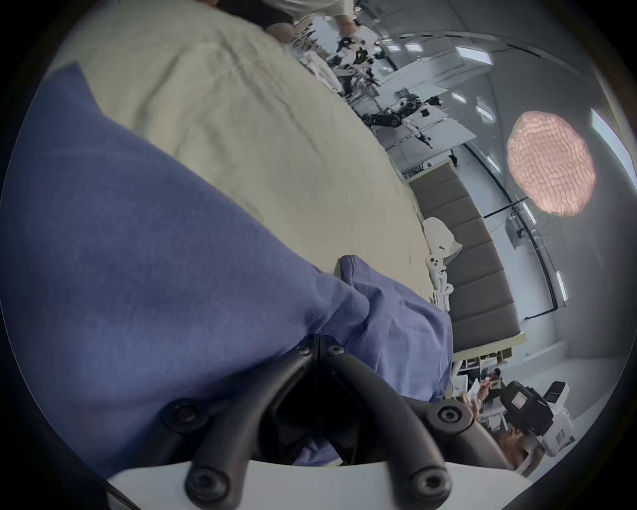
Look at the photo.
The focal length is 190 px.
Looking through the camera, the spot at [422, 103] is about 67.7 in away.
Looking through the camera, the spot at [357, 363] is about 2.9 in away.
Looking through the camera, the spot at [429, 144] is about 82.1 in away.
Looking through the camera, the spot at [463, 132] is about 74.7 in away.
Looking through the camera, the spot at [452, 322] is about 27.9 in away.
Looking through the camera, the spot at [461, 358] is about 24.0 in away.
